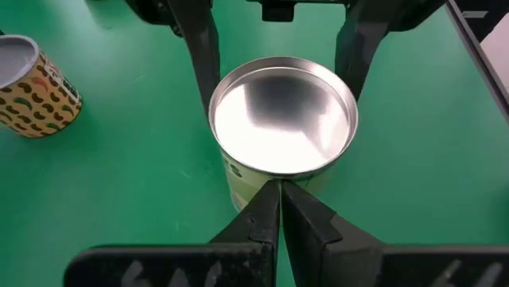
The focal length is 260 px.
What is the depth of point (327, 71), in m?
0.12
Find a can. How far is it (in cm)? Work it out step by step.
Position in the image: (283, 115)
Edge pixels: (217, 142), (356, 108)
Size in pixels = sqrt((356 - 217)**2 + (142 - 108)**2) = 143 px
Real size ~ 6.3 cm
Distance from the camera = focal length * real size / size in pixels = 260 * 6.3 / 143 = 11.5 cm
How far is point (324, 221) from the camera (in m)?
0.07
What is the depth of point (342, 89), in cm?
12.1
